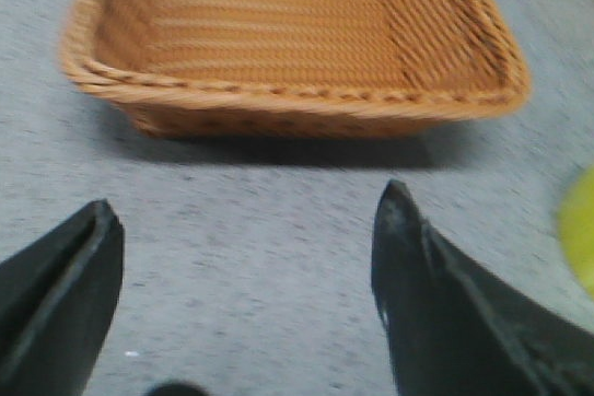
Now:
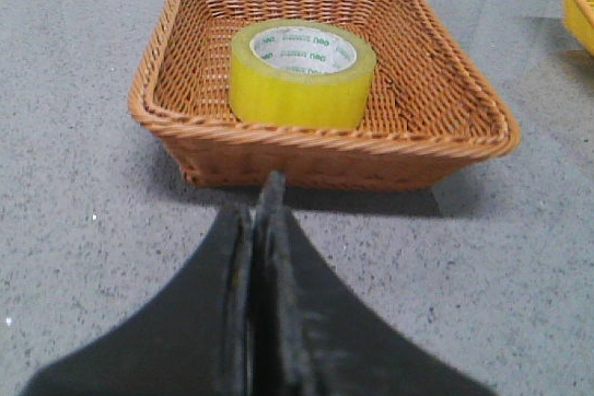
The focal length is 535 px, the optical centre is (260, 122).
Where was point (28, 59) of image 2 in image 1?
out of view
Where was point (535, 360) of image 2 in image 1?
hidden
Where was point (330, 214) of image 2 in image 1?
[303, 170]
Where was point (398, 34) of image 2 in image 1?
out of view
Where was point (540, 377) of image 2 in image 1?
hidden
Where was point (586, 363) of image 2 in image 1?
hidden
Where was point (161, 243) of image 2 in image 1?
hidden
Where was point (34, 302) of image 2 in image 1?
out of view
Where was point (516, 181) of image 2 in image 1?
[513, 120]
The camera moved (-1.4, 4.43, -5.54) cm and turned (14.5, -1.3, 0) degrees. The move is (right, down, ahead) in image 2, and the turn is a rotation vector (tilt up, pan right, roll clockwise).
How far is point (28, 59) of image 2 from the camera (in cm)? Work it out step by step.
Match in image 1: out of view, so can't triangulate
Depth by eye ≈ 49.1 cm
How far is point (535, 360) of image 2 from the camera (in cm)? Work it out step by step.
Match in image 1: hidden, so can't triangulate
Depth by eye ≈ 26.9 cm
